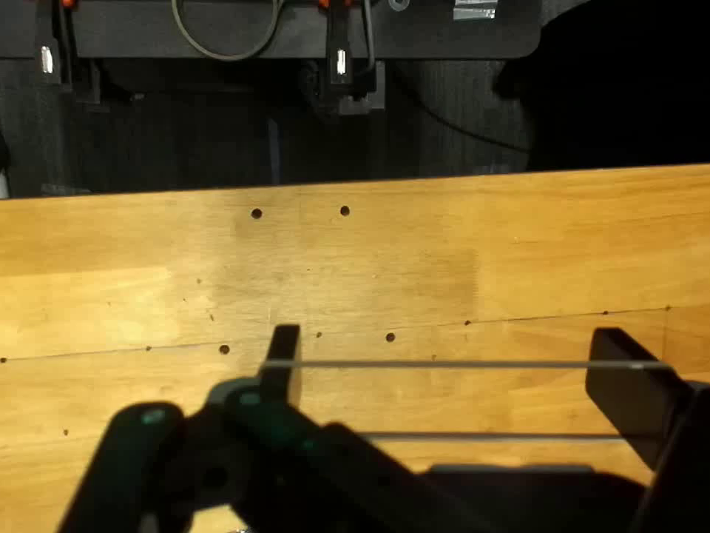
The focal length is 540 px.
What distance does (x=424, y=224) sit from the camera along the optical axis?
0.507m

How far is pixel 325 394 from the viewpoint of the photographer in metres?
0.531

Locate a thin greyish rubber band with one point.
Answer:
[442,363]

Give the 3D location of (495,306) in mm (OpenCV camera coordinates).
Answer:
(138, 40, 535)

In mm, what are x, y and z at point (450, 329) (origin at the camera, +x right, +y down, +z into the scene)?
(94, 62, 534)

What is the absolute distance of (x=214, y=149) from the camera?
3.846 ft

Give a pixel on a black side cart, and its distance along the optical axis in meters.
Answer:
(431, 33), 0.469 meters

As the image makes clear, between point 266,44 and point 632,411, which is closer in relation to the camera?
point 632,411

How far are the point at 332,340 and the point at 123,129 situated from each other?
0.856m

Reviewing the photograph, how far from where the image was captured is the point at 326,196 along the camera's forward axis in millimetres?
490

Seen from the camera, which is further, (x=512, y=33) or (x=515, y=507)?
(x=512, y=33)

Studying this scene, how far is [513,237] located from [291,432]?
457mm

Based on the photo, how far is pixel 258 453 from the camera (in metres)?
0.102

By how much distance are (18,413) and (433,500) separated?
53.7cm

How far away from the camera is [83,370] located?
494 millimetres

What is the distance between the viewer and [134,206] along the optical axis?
1.543ft

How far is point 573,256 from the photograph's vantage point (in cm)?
53.4

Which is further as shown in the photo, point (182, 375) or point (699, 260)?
point (699, 260)

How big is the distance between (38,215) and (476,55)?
40.4cm
